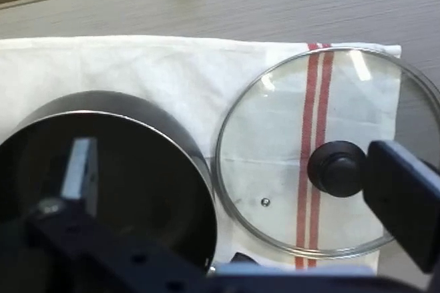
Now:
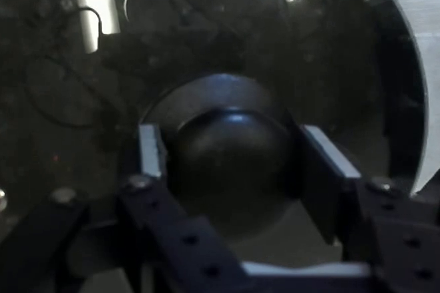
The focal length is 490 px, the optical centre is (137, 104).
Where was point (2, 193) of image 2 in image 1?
out of view
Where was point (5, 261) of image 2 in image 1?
on the gripper
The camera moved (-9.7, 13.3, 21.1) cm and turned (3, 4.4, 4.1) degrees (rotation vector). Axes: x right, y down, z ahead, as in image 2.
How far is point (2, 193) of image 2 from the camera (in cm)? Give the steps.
Same point in image 1: out of view, so can't triangulate
Depth by eye ≈ 20.6 cm
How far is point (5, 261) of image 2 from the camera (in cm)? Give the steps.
Same point in image 1: it moves with the camera, so can't triangulate
Depth by eye ≈ 9.5 cm
